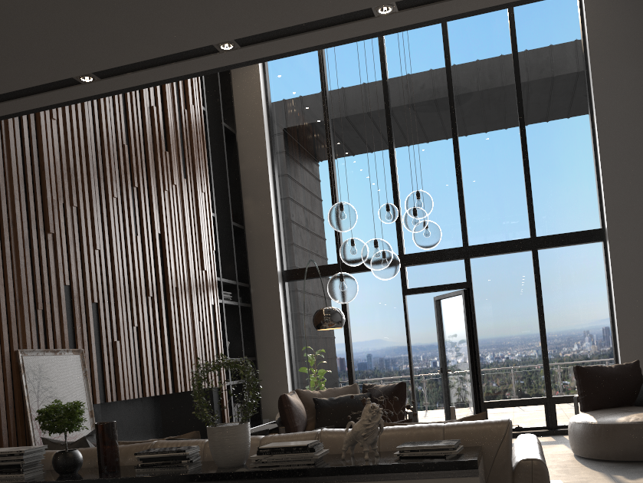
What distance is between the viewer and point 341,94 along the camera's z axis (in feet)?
32.1

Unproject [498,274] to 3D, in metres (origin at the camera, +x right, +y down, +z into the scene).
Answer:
(2.32, 0.43, 8.81)

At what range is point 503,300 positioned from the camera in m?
8.74

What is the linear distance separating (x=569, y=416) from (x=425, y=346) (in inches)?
712

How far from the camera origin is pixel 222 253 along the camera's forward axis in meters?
9.11

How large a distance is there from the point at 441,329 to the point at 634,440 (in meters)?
3.88

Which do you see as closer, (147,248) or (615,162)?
(147,248)

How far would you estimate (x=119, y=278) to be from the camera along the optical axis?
6.02 metres

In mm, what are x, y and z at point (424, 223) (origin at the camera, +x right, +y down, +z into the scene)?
(753, -126, 4989)

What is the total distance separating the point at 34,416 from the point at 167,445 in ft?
4.89

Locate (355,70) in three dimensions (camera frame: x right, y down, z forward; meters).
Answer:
(0.48, -2.32, 9.77)

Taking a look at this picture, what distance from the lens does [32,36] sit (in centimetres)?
301

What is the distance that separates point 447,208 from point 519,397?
268cm

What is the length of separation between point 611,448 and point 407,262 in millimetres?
3827

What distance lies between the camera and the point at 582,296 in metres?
8.47

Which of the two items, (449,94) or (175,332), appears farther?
(449,94)

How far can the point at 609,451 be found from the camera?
234 inches

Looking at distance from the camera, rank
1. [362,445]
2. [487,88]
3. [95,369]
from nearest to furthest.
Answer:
1. [362,445]
2. [95,369]
3. [487,88]

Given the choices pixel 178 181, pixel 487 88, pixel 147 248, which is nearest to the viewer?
pixel 147 248

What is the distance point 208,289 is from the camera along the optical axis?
772 centimetres

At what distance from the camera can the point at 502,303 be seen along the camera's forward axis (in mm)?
8735

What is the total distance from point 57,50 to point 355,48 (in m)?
7.10

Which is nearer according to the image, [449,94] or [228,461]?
[228,461]
